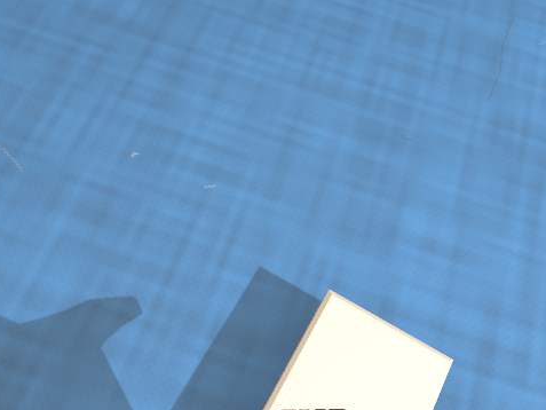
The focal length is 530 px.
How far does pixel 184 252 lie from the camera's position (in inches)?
6.92

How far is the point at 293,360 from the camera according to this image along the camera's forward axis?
0.139 m

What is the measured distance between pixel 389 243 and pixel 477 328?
3.9 centimetres

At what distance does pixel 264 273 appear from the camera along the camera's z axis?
0.572 feet

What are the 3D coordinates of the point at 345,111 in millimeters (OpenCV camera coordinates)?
(28, -36, 202)

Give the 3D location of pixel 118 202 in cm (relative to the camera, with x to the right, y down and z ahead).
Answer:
(-5.2, -0.1, 18.2)

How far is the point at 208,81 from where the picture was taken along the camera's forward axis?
0.204m

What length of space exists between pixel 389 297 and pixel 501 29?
13.2cm

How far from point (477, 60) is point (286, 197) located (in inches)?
4.06

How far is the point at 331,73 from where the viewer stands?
209mm

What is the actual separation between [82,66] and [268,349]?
12.5 cm

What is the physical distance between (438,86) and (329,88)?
0.045 m

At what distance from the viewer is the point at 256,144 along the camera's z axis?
0.636 ft

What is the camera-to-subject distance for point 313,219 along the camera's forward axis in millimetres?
183

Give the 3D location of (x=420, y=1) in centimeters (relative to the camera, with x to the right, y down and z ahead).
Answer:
(6.4, -8.8, 22.8)

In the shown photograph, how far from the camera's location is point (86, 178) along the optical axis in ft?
0.605

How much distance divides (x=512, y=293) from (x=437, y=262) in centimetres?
2.7

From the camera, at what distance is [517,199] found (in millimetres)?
191
